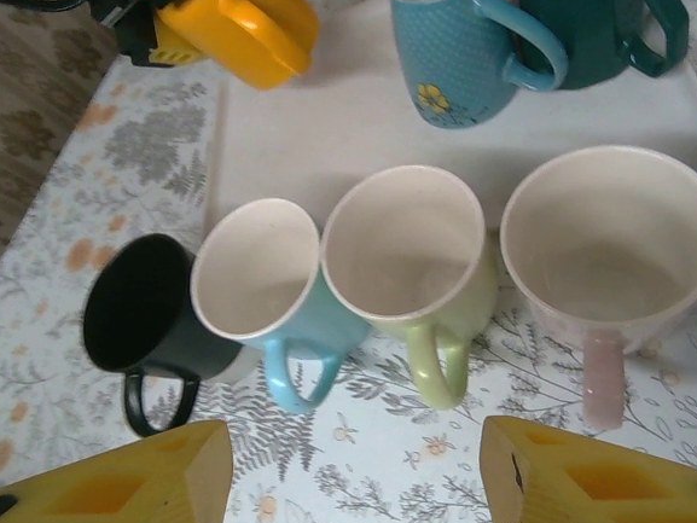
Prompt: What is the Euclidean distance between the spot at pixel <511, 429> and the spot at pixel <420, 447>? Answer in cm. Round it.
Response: 22 cm.

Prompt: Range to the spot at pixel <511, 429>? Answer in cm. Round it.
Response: 8 cm.

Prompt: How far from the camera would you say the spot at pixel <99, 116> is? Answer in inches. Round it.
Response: 24 in.

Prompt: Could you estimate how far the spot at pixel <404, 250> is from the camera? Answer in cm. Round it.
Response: 29 cm.

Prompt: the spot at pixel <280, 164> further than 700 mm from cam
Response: No.

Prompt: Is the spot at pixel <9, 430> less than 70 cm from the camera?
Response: Yes.

